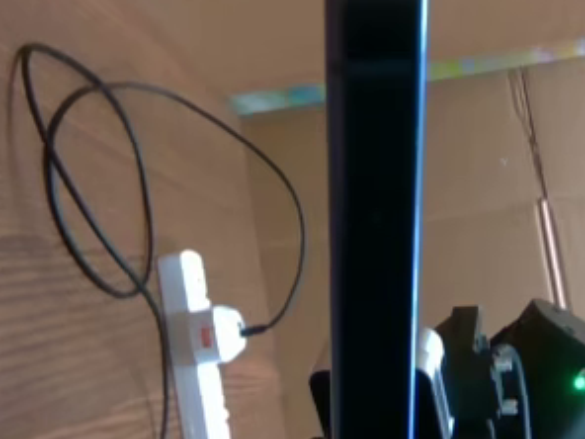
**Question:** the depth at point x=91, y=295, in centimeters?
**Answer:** Approximately 48.0 cm.

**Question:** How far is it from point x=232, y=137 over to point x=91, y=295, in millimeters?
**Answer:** Approximately 513 mm.

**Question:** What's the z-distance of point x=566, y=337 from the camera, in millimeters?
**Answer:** Approximately 258 mm.

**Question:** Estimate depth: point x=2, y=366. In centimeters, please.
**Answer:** Approximately 36.9 cm.

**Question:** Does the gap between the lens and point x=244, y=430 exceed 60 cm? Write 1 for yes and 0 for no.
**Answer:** 1

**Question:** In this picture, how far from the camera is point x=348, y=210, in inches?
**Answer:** Approximately 2.5 in.

